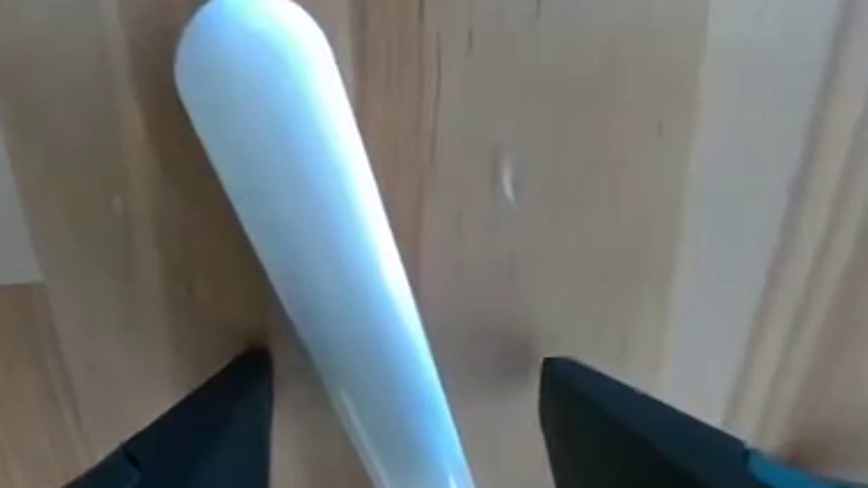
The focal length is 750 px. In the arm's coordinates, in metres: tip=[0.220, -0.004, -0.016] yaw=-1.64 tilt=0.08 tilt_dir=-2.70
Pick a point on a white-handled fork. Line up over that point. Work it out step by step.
White-handled fork: pixel (321, 280)
Spot straight below the gripper: (426, 385)
Error right in the image ≈ -0.015 m
Error up in the image ≈ 0.024 m
Image right, in the arm's axes = (cos(yaw), sin(yaw)) = (cos(-1.64), sin(-1.64)) = (-0.069, -0.998)
Image up, in the arm's axes = (-sin(yaw), cos(yaw)) = (0.998, -0.069)
Move = error right · image right + error up · image up = -0.015 · (-0.069, -0.998) + 0.024 · (0.998, -0.069) = (0.025, 0.013) m
Goal = tip + move = (0.220, -0.004) + (0.025, 0.013) = (0.245, 0.009) m
Distance to move = √(0.025² + 0.013²) = 0.028 m
Already lined up (within 0.02 m)? 0.028 ≥ 0.02, so no
